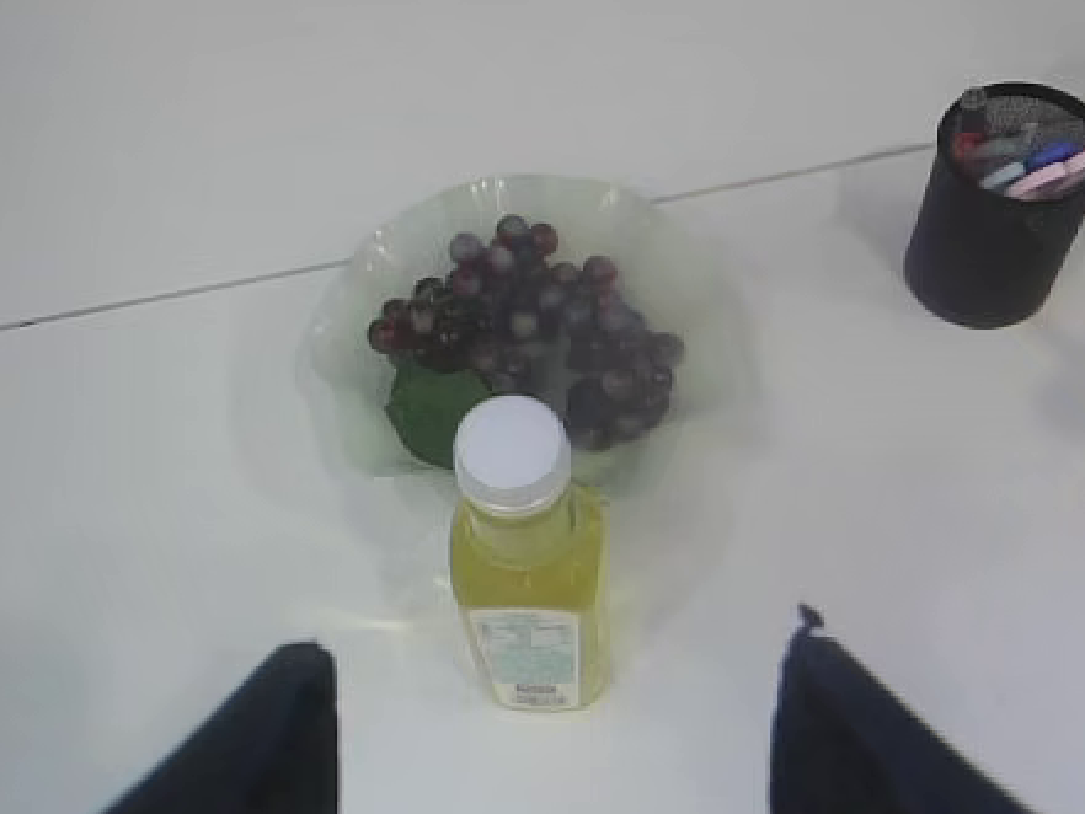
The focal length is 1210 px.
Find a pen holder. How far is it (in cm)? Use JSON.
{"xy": [987, 252], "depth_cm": 61.3}
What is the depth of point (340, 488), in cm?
64.3
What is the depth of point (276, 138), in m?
0.78
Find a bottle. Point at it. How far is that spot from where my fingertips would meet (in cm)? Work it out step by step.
Where the fingertips would meet: at (555, 724), depth: about 12.0 cm
Bottle: at (527, 547), depth: about 44.1 cm
Forward = object depth - fingertip depth = 44.1 - 12.0 = 32.1 cm
Right of the fingertips: about -0.4 cm
Down from the fingertips: about 2.0 cm
Distance = sqrt(forward^2 + right^2 + down^2) = sqrt(32.1^2 + (-0.4)^2 + 2.0^2) = 32.2 cm
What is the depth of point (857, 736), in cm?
9.6
